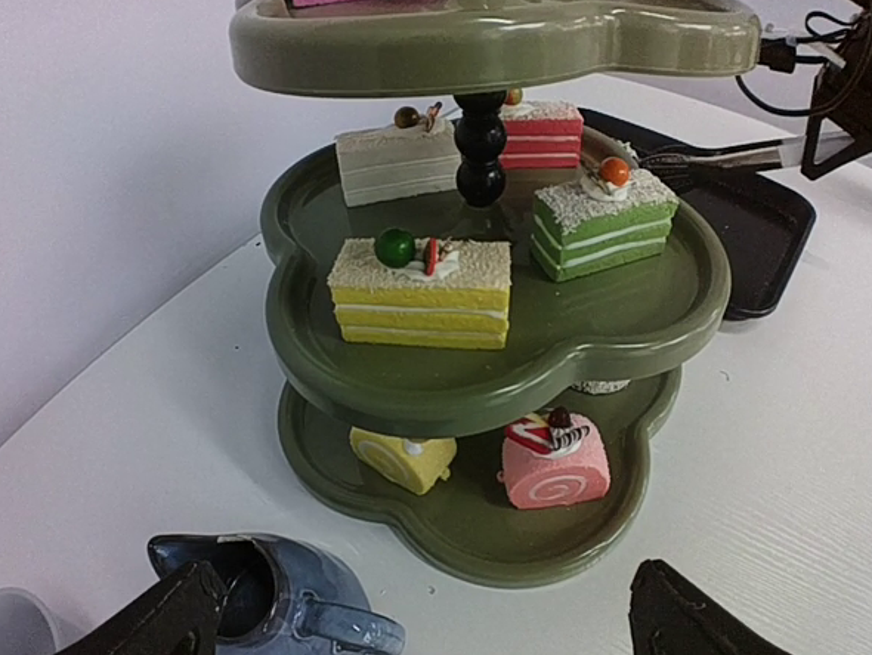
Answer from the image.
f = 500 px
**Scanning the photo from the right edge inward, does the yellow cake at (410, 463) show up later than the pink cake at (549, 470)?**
Yes

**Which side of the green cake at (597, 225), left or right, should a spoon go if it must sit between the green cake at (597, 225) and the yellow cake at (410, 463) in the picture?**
Left

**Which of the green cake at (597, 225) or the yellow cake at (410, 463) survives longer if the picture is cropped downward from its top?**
The yellow cake

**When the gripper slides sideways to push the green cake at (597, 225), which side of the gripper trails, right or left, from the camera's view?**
Left

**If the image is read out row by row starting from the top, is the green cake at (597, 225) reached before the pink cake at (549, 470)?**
Yes

